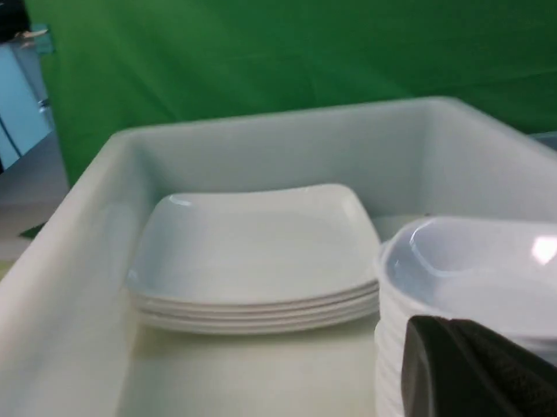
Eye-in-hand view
Determine whether the stacked glossy dish seen at x=503, y=278 is positioned at a distance of less than 20 cm from the camera. True or false? False.
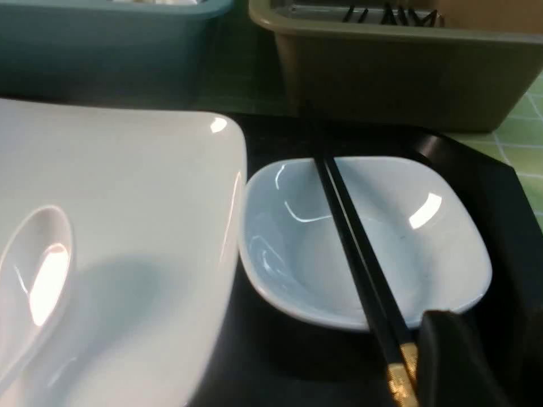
Determine whether the dish seen at x=432, y=249 is positioned at a distance of less than 60 cm from the camera. True or false? True.
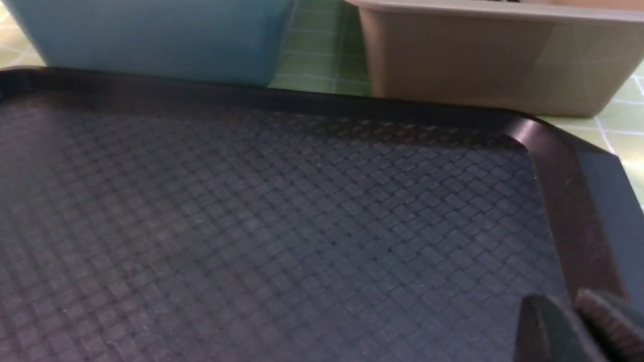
Determine whether the tray seen at x=265, y=235 is positioned at a distance of less than 20 cm from the camera. True or false? False.
